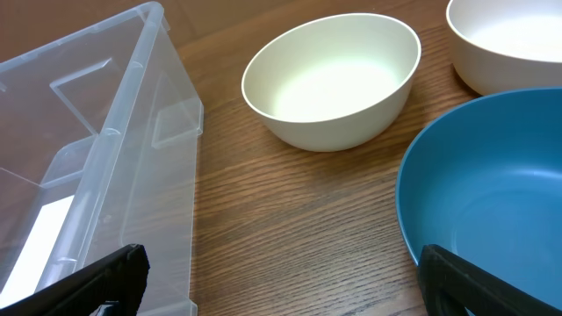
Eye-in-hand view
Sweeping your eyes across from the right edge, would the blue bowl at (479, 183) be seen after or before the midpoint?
before
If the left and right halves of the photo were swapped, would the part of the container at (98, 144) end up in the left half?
no
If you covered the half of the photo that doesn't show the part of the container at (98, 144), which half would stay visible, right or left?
left
